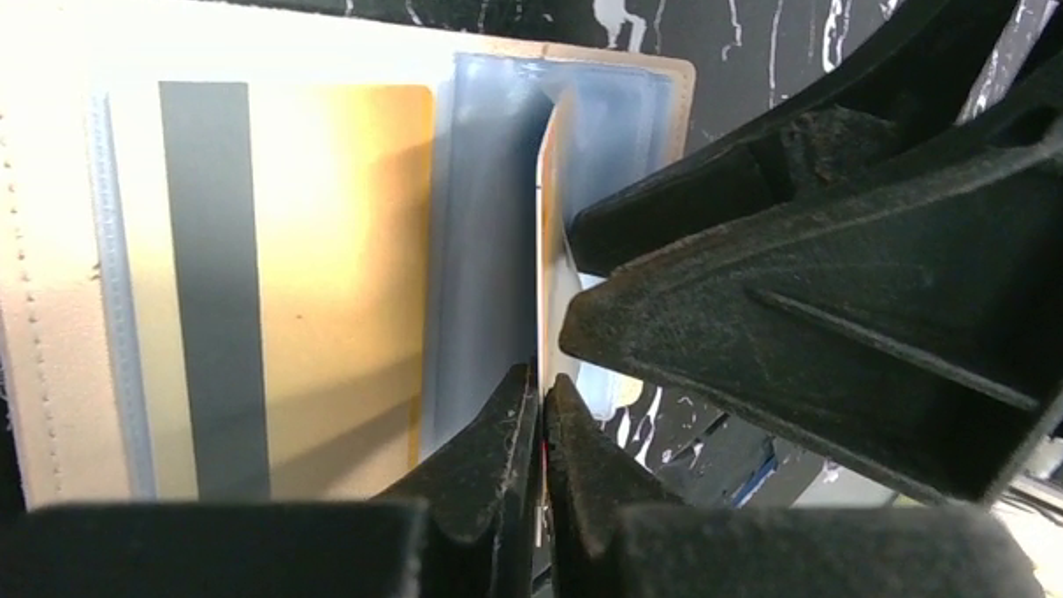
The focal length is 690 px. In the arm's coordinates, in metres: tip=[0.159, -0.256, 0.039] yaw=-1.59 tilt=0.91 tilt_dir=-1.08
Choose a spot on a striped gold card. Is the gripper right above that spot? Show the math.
Striped gold card: pixel (299, 278)
Spot straight below the gripper: (476, 354)
Error right in the image ≈ -0.040 m
Error up in the image ≈ 0.034 m
Image right, in the arm's axes = (cos(yaw), sin(yaw)) = (cos(-1.59), sin(-1.59)) = (-0.019, -1.000)
Image up, in the arm's axes = (-sin(yaw), cos(yaw)) = (1.000, -0.019)
Move = error right × image right + error up × image up = -0.040 × (-0.019, -1.000) + 0.034 × (1.000, -0.019) = (0.035, 0.039) m
Goal = tip + move = (0.159, -0.256) + (0.035, 0.039) = (0.194, -0.217) m
Distance to move = √(0.035² + 0.039²) = 0.052 m
Lined up (within 0.02 m)? 0.052 ≥ 0.02, so no
